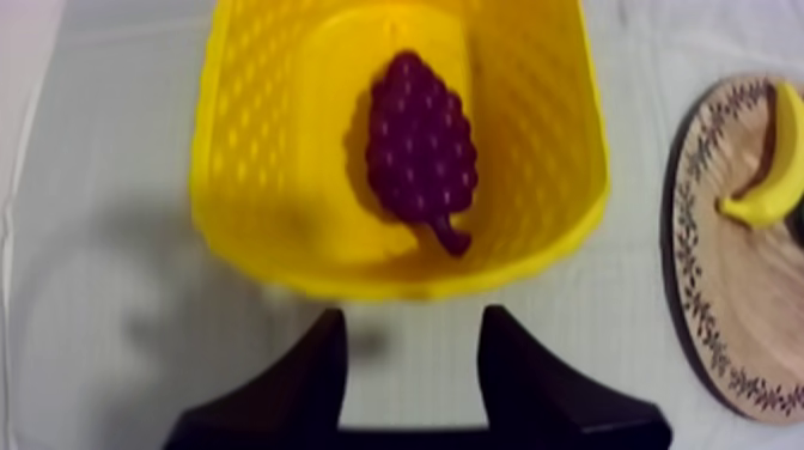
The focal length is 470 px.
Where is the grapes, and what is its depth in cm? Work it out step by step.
Location: (420, 150)
Edges: (365, 153), (476, 153)
Apparent size = 476 - 365 = 111 px
True size ~ 6.9 cm
Distance from the camera = focal length * true size / apparent size = 470 * 6.9 / 111 = 29.2 cm
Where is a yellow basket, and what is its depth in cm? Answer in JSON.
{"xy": [525, 119], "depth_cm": 27.5}
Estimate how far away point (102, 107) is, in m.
0.317
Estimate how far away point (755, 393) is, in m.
0.279
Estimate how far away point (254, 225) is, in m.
0.227
